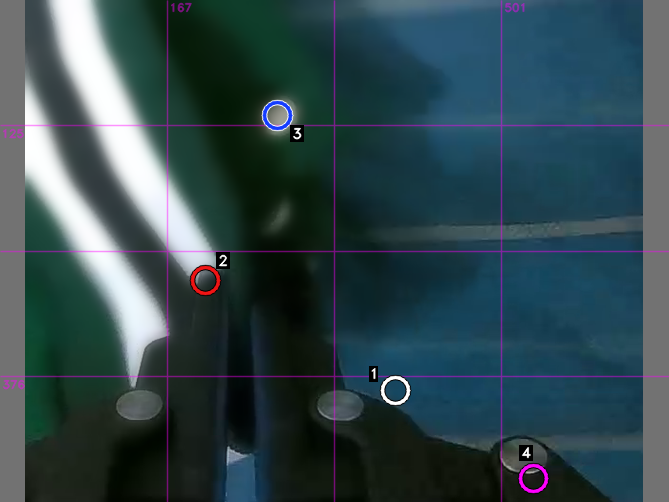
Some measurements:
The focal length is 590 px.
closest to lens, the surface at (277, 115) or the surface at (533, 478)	the surface at (533, 478)
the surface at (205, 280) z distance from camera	4.4 inches
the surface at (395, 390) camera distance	6.3 inches
